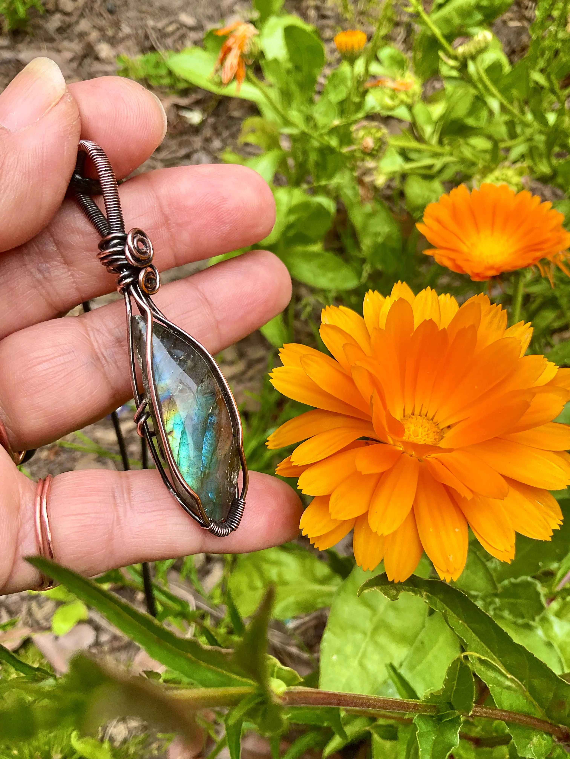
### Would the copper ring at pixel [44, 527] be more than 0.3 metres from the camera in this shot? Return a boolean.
False

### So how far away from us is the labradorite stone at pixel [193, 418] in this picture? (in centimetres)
13.7 centimetres

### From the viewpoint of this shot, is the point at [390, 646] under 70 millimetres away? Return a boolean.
False

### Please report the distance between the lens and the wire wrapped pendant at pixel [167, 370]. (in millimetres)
135 millimetres

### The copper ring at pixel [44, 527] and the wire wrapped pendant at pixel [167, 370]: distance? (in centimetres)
3.4 centimetres

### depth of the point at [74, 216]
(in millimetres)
151 millimetres

